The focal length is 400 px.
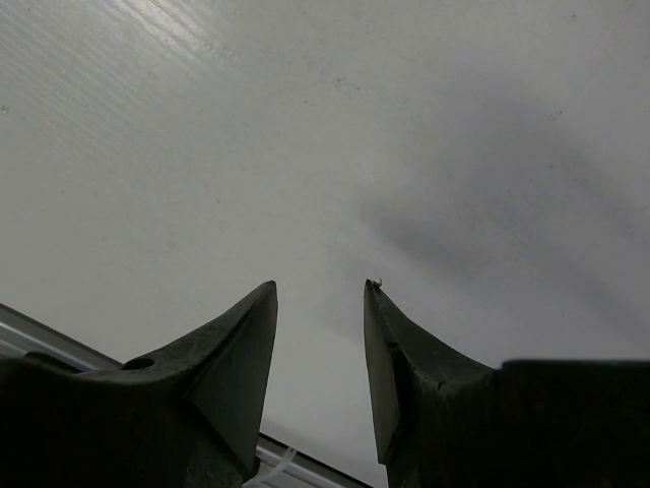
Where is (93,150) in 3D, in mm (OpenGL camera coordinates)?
(-121, 46, -200)

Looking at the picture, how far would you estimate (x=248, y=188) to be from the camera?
0.675 feet

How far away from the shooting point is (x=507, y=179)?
0.193m

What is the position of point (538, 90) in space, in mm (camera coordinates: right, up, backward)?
(89, 65, -171)

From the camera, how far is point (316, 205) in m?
0.208

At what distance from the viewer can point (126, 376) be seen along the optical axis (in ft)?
0.203

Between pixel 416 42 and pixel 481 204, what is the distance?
0.084m

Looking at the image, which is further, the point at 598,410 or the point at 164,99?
the point at 164,99

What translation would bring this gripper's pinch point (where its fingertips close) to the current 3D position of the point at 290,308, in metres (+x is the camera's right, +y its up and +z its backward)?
(-0.021, -0.023, -0.099)

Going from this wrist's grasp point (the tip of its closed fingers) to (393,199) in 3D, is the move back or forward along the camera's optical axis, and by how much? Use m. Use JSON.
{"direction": "forward", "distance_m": 0.054}

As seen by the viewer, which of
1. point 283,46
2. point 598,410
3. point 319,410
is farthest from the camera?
point 319,410

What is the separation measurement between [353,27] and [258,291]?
113 mm

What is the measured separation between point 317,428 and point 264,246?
6.79 inches

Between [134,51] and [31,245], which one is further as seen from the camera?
[31,245]

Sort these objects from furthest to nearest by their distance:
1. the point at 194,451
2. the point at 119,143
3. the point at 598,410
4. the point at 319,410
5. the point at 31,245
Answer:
1. the point at 319,410
2. the point at 31,245
3. the point at 119,143
4. the point at 194,451
5. the point at 598,410

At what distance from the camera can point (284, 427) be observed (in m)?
0.317

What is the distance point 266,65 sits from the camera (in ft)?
0.568

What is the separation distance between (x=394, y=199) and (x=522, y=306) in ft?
0.343

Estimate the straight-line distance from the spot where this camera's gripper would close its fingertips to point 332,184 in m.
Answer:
0.070

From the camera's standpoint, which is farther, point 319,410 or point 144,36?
point 319,410

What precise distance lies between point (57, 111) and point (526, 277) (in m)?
0.257

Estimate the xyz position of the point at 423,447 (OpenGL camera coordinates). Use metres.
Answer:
(0.014, -0.031, -0.060)

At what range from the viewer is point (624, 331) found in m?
0.239

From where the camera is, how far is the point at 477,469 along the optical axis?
1.63 inches

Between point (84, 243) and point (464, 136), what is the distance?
0.713ft

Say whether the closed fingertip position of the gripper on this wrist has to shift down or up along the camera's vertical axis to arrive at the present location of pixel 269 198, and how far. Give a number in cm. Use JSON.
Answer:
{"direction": "up", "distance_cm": 4.1}

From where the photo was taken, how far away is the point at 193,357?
0.262 ft
